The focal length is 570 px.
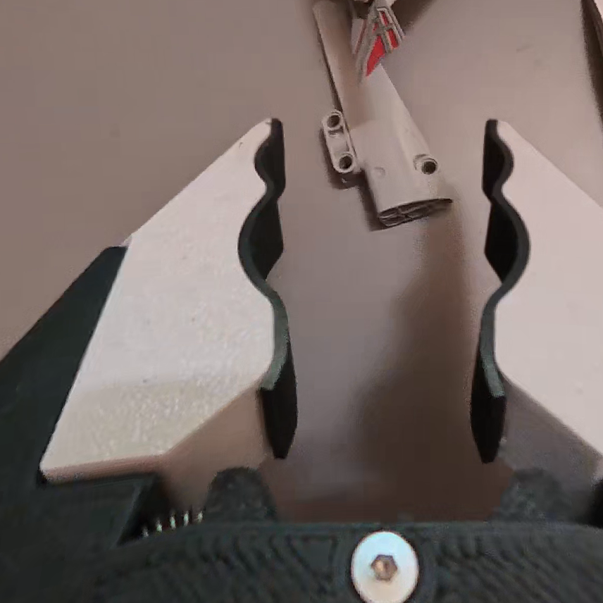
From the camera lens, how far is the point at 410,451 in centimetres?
17.8

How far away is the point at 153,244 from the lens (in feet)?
0.316

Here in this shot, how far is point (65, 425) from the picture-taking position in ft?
0.246

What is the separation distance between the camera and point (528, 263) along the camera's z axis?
3.34 inches

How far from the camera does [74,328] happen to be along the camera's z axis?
3.36 inches

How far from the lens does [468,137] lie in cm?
17.7

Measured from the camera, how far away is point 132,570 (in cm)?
5.9
